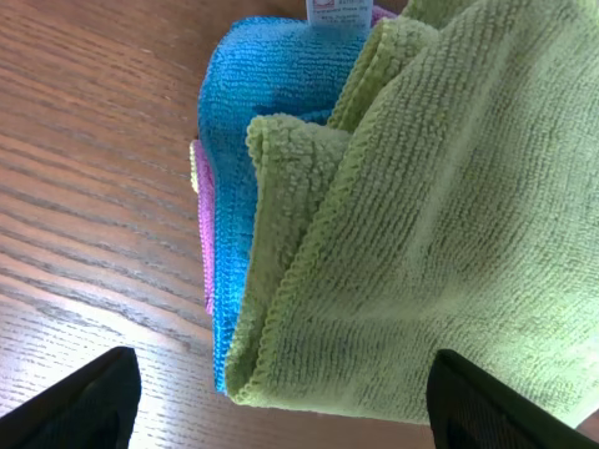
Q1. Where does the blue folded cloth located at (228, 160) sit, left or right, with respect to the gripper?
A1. Left.

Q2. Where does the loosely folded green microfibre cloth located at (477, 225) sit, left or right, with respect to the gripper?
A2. Right.

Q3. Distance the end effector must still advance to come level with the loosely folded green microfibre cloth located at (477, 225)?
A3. It's 1.0 in.

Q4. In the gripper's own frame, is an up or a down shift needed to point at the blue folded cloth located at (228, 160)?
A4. Move up.

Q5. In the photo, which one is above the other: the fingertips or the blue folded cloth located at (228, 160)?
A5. In the photo, the blue folded cloth located at (228, 160) is above the fingertips.

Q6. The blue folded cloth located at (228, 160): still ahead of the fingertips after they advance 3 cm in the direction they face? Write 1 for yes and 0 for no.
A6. 1

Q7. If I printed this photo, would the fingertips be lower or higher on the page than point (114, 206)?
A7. The fingertips are lower in the photo.

